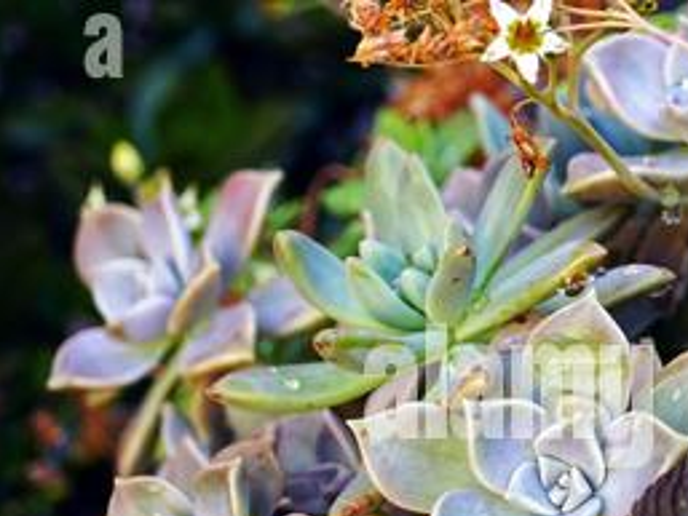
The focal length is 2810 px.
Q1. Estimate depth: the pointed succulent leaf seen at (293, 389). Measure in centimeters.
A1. 67.3 centimeters.

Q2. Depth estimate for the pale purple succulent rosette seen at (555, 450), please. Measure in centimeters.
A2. 64.0 centimeters.

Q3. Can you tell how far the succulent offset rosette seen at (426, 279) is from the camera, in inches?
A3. 27.2 inches.

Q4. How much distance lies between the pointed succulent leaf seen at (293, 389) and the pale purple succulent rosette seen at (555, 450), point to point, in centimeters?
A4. 7.2 centimeters.

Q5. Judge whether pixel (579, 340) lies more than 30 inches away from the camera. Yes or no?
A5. No.

